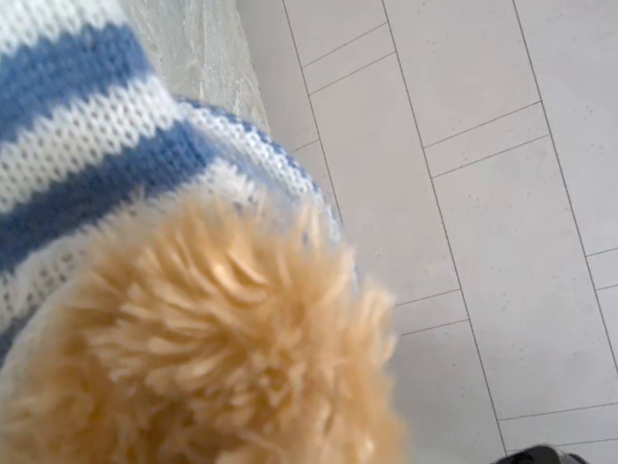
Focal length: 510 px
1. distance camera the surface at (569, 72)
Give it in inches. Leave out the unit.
26.7
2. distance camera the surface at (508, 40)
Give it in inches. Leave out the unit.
27.4
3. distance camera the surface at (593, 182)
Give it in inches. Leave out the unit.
26.4
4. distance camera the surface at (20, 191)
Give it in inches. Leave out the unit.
3.2
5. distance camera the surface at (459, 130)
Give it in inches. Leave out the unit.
27.9
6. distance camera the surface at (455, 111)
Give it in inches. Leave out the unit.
28.0
